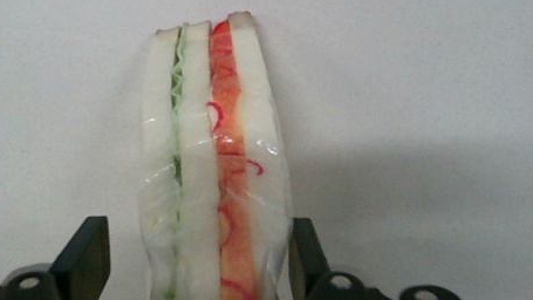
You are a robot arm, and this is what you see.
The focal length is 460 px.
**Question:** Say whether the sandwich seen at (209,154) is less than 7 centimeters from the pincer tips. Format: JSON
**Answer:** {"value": true}

